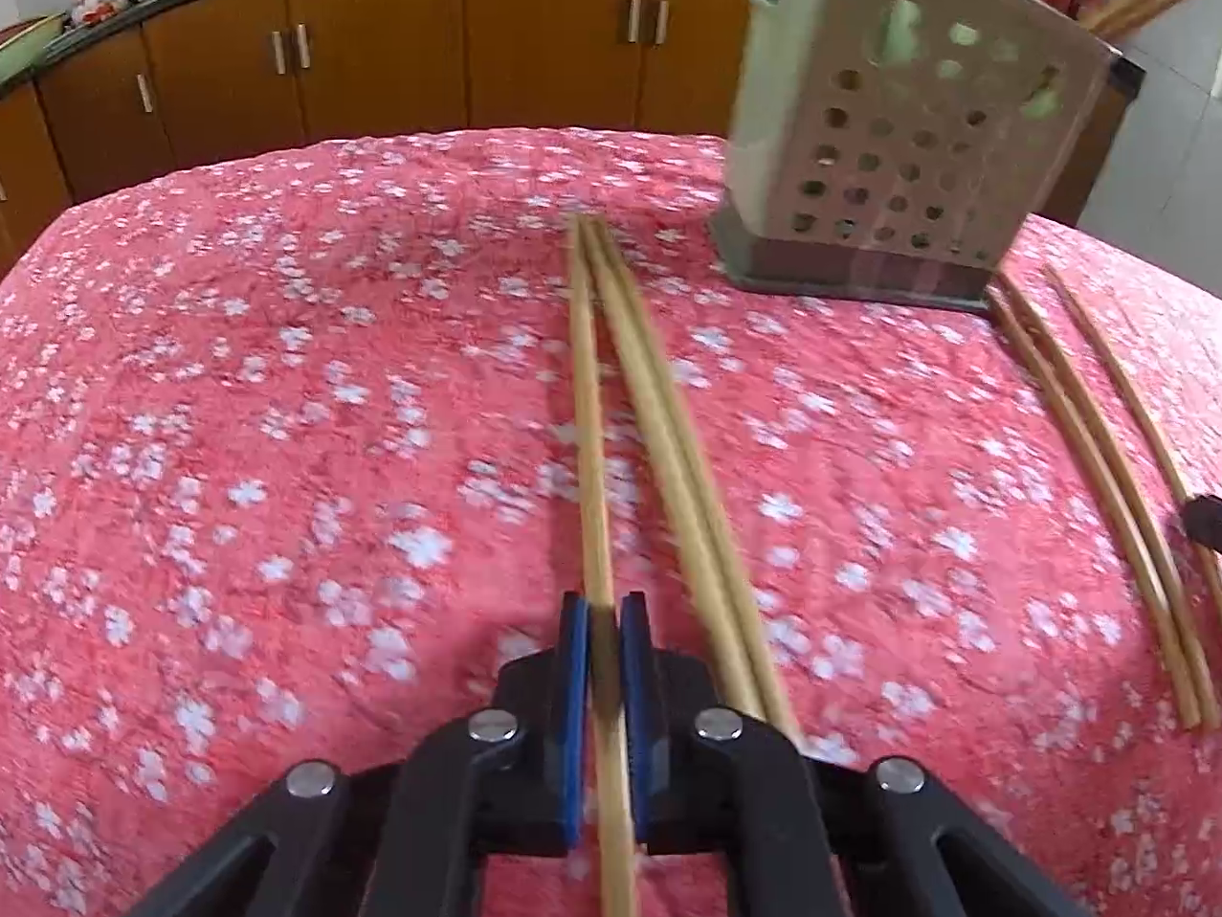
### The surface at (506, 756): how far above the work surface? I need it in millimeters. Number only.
45

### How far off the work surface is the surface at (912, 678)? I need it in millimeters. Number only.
0

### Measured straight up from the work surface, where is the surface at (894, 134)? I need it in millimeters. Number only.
73

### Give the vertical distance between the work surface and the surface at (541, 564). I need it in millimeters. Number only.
0

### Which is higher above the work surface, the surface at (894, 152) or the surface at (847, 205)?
surface at (894, 152)

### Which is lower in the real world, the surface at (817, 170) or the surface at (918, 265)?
surface at (918, 265)

